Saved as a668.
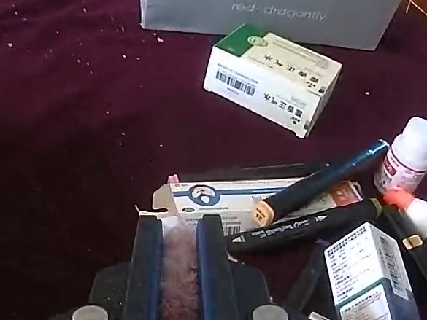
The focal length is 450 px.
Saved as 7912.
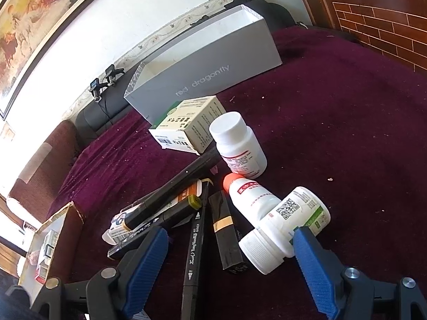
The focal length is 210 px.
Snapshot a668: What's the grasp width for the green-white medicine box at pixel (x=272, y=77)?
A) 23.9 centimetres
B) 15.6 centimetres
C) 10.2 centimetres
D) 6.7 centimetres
C

